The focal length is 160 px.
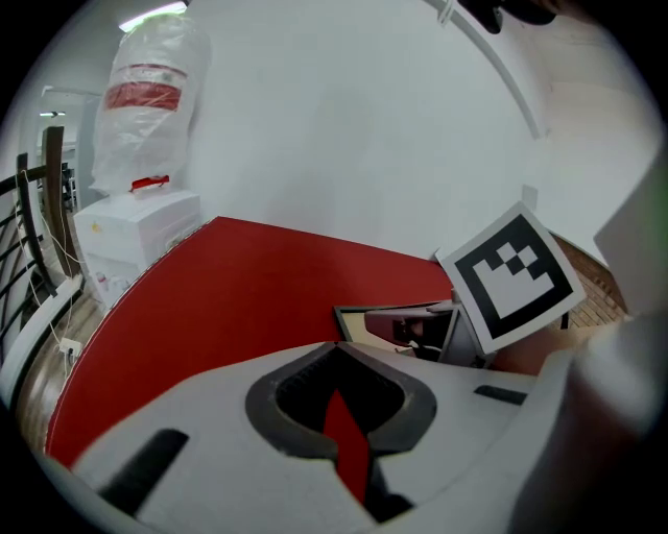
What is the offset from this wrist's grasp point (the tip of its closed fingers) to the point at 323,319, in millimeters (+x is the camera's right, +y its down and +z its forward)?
(-26, 35, 146)

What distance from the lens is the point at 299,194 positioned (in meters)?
0.52

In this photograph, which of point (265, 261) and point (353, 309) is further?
point (265, 261)

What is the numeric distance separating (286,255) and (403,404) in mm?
397

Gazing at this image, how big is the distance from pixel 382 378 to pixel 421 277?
58.2cm

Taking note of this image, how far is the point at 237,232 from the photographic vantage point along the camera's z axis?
0.43 metres

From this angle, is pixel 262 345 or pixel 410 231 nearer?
pixel 262 345

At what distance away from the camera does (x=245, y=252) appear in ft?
1.15

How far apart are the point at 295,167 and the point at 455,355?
59.0 cm

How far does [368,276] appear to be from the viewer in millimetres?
433

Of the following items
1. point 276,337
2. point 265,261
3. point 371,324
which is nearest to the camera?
point 371,324

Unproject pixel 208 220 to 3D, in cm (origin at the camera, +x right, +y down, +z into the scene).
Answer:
(-46.5, -17.2, 48.1)

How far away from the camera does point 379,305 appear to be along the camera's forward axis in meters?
0.34

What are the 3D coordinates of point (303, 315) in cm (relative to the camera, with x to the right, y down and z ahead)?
(-5.0, 8.0, 25.0)

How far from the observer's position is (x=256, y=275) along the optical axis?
0.971ft

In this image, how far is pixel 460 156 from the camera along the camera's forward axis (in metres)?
0.54

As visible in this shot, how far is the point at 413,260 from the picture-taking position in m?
0.72

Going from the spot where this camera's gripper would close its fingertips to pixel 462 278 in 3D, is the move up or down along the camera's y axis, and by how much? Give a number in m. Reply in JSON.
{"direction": "up", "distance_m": 0.046}

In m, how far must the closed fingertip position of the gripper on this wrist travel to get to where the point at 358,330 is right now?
0.14

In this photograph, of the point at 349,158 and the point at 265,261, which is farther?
the point at 349,158

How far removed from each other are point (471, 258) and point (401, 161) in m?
0.63

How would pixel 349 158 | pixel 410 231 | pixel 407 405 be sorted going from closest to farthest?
pixel 407 405
pixel 349 158
pixel 410 231

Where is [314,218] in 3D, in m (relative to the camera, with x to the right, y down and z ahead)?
(-0.072, -0.182, 0.574)

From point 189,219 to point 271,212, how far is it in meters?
0.27

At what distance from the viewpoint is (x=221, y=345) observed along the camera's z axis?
162mm

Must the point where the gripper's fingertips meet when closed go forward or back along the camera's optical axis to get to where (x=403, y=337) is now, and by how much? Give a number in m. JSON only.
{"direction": "forward", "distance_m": 0.021}

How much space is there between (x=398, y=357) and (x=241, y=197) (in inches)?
24.03
